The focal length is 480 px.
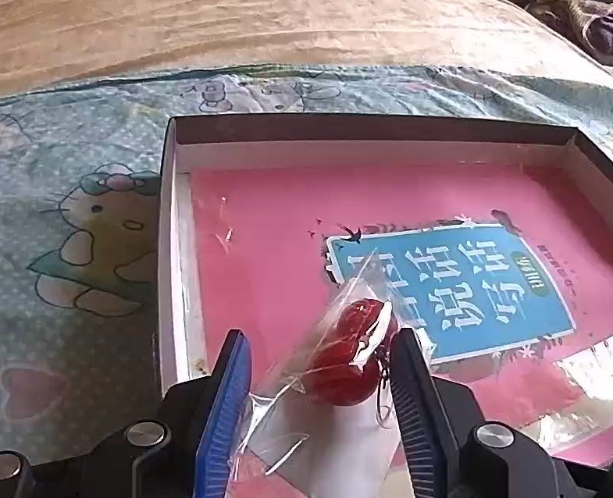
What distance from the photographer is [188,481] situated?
0.230 feet

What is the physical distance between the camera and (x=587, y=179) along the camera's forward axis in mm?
323

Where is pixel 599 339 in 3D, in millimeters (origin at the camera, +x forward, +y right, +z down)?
(227, 161, 52)

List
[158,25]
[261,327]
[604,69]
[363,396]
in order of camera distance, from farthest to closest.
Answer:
1. [604,69]
2. [158,25]
3. [261,327]
4. [363,396]

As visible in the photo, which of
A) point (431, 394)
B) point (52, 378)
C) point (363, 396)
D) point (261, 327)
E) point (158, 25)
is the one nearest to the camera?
point (431, 394)

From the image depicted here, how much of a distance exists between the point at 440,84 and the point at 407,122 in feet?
0.505

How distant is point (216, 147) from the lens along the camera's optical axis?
0.893 ft

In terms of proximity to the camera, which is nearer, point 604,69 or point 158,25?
point 158,25

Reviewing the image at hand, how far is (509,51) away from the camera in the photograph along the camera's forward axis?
556 millimetres

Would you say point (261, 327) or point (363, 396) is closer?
point (363, 396)

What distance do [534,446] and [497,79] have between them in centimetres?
45.8

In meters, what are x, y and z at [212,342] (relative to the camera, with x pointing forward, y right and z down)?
(0.203, -0.041, 0.040)

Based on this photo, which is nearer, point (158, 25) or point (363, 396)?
point (363, 396)

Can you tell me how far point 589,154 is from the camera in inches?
12.51

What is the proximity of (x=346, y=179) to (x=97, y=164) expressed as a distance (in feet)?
0.501

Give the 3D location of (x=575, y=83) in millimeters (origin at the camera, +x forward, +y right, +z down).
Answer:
(458, 304, -185)

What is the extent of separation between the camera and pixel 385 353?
13.4 centimetres

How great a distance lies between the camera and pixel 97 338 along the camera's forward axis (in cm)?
19.1

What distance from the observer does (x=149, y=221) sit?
24.3cm

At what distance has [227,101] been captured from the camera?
340mm

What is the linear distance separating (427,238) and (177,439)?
210 mm

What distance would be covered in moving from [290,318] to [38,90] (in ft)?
0.906

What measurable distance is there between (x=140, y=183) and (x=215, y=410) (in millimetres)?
204
